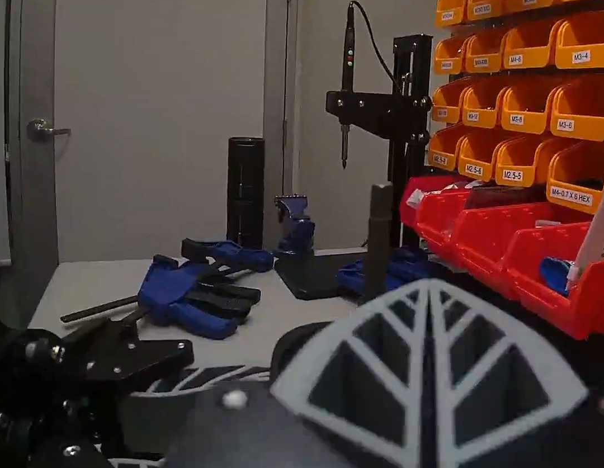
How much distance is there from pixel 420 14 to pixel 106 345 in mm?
1173

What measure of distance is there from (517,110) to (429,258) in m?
0.255

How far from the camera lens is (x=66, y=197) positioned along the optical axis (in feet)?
7.639

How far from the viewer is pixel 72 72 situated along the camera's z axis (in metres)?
2.212

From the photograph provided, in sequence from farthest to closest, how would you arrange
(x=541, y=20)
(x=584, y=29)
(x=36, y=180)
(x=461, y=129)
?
(x=36, y=180), (x=461, y=129), (x=541, y=20), (x=584, y=29)

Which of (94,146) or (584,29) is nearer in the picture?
(584,29)

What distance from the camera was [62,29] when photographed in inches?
85.11

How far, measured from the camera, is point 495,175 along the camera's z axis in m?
0.678

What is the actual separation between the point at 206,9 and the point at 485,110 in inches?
73.64

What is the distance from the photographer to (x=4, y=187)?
2.282 metres

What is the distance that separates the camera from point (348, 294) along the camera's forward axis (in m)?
0.767

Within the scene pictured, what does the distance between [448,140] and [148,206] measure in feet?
5.964

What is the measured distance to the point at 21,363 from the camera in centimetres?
17.7

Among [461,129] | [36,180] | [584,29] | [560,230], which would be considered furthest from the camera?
[36,180]

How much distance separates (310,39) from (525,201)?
1.747 m

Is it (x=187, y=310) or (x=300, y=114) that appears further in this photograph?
(x=300, y=114)

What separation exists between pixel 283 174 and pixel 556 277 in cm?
209.1

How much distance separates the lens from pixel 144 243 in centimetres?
245.7

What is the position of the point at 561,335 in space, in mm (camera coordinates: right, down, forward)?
(283, 121, 580)

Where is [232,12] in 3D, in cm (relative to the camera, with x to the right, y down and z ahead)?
(-32.2, -93.5, 229.8)

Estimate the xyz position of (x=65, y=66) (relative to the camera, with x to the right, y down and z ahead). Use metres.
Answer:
(-0.949, -0.643, 2.199)

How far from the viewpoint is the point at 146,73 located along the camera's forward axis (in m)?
2.280

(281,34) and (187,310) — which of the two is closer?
(187,310)
